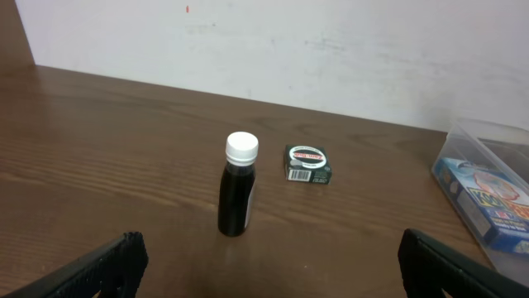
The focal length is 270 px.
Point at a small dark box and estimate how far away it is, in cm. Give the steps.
Location: (307, 166)
Opposite edges: (284, 162), (329, 166)
Span in the image = sqrt((329 - 284)^2 + (166 - 162)^2) = 45 px
Actual span ≈ 6.5 cm
Depth = focal length * actual span / span in the image = 270 * 6.5 / 45 = 39.0 cm
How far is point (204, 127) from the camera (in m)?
0.481
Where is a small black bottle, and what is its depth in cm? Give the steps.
Location: (237, 182)
Opposite edges: (220, 182), (253, 186)
Span in the image = sqrt((253 - 220)^2 + (186 - 182)^2) = 33 px
Actual span ≈ 3.2 cm
Depth = focal length * actual span / span in the image = 270 * 3.2 / 33 = 26.2 cm
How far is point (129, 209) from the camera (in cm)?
30.4
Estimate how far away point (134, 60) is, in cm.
58.1
